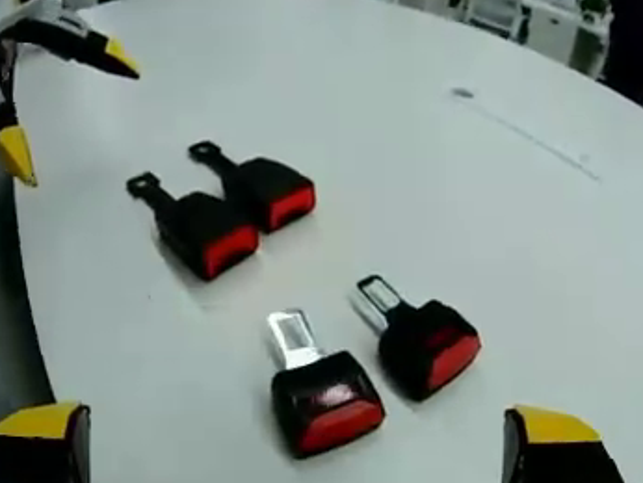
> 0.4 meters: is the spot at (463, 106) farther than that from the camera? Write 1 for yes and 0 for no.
1
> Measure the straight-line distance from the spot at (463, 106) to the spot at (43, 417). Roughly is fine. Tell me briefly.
Roughly 0.59 meters in a straight line.
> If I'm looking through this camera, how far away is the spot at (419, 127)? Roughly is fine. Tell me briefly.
It's about 0.47 meters away.
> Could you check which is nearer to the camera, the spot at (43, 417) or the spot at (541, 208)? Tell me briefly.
That's the spot at (43, 417).
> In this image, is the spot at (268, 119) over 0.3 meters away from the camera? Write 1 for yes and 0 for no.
1
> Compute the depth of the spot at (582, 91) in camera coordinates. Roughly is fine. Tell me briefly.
Roughly 0.71 meters from the viewpoint.
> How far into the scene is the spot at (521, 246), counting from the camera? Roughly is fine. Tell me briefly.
Somewhere near 0.33 meters.
